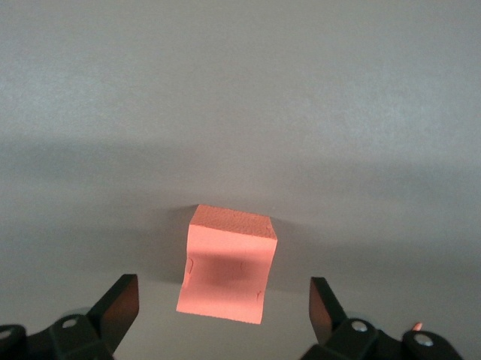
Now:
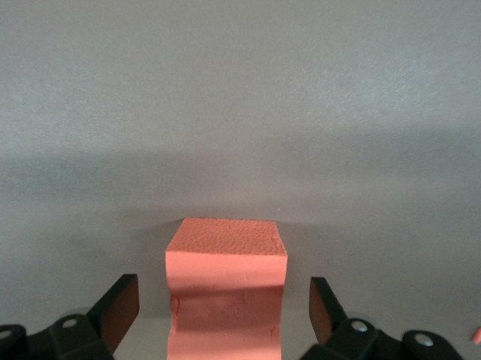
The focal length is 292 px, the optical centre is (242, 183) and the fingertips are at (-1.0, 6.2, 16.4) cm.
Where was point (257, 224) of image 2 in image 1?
[255, 217]
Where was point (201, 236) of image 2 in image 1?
[213, 218]
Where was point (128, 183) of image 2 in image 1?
[145, 170]
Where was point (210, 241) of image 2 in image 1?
[221, 223]
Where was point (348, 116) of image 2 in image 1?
[337, 143]
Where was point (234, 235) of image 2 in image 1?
[238, 222]
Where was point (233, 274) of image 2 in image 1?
[236, 248]
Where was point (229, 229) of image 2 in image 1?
[234, 217]
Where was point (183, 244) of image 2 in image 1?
[201, 221]
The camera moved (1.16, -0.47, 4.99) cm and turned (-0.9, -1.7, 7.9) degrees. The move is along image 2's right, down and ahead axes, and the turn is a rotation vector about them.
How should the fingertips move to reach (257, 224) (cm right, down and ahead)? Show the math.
Same point in image 1: (255, 217)
Lens distortion: small
Without the rotation = (255, 217) rotated by (0.9, 1.7, -7.9) degrees = (268, 210)
Shift in y = 210 - 224 = -14 px
Pixels from centre = 210 - 183 = 27 px
Depth = (focal length × move down - pixels from centre × move ahead) / shift = (292 × (-0.47) - 27 × 4.99) / (-14) = (-137.24 - 134.73) / (-14) = -271.97 / (-14) = 19.4 cm
Right of the camera = (x - centre x) × depth / focal length = (257 - 242) × 19.4 / 292 = 1.0 cm
Down from the camera = (y - centre y) × depth / focal length = (224 - 183) × 19.4 / 292 = 2.7 cm
Offset = (right, down, depth) - fingertips = (1.0, 2.7, 19.4) - (-1.0, 6.2, 16.4) = (2.0, -3.5, 3.0) cm
Would closing now pinch that exact spot? no
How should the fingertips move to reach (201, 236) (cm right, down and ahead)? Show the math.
Same point in image 1: (213, 218)
Lens distortion: small
Without the rotation = (213, 218) rotated by (0.9, 1.7, -7.9) degrees = (226, 216)
Shift in x = 226 - 201 = 25 px
Pixels from centre = 226 - 242 = -16 px
Depth = (focal length × move right - pixels from centre × move ahead) / shift = (292 × 1.16 - (-16) × 4.99) / 25 = (338.72 - (-79.84)) / 25 = 418.56 / 25 = 16.7 cm
Right of the camera = (x - centre x) × depth / focal length = (201 - 242) × 16.7 / 292 = -2.3 cm
Down from the camera = (y - centre y) × depth / focal length = (236 - 183) × 16.7 / 292 = 3.0 cm
Offset = (right, down, depth) - fingertips = (-2.3, 3.0, 16.7) - (-1.0, 6.2, 16.4) = (-1.3, -3.2, 0.3) cm
Would closing now pinch that exact spot? no
